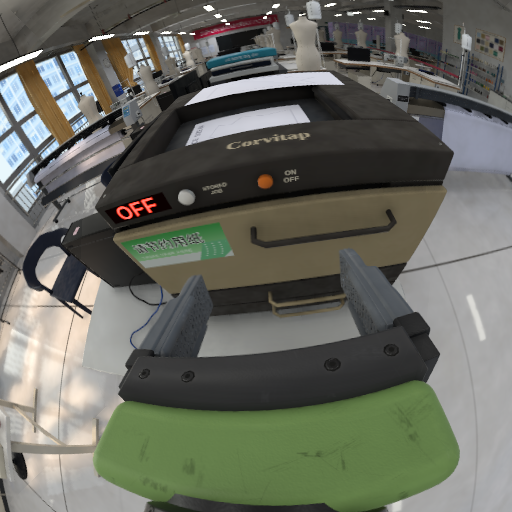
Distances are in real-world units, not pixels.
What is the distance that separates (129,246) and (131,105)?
8.274 ft

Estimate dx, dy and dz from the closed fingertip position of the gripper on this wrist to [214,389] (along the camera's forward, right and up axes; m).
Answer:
(-0.098, -0.023, -0.021)

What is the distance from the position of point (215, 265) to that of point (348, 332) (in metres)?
0.377

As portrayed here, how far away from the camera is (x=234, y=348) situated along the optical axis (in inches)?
21.47

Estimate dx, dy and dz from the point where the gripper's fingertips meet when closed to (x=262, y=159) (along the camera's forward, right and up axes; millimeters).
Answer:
(88, -4, 128)

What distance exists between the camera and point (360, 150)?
8.83 inches

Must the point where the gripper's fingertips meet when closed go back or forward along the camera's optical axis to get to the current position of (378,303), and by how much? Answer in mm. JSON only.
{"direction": "back", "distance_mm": 68}

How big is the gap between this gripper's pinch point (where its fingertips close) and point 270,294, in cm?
32.8

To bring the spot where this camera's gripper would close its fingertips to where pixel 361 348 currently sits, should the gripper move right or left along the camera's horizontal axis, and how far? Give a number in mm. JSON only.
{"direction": "right", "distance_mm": 19}

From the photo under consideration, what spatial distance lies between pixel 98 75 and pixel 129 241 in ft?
27.845

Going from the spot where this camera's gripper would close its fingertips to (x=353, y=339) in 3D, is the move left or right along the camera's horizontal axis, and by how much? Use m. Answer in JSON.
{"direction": "right", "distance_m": 0.018}

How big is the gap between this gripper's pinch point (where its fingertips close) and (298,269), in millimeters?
261

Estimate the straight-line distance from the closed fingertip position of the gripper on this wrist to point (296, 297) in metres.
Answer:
0.379

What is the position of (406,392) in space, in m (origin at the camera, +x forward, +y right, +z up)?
(0.037, 0.036, -0.032)

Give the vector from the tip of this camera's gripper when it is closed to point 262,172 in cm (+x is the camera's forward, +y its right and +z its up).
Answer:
(10.0, -0.3, 11.6)

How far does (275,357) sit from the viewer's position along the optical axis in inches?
2.42

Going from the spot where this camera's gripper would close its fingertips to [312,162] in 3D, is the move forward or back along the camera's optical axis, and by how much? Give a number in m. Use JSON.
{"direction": "forward", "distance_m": 0.088}

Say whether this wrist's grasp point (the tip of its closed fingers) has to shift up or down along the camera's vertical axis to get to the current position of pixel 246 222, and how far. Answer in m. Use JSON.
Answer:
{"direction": "up", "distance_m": 0.062}

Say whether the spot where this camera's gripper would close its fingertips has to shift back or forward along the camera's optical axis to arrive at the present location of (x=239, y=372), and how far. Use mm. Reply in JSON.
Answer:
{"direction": "back", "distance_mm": 94}

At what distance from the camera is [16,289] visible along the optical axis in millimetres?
2156
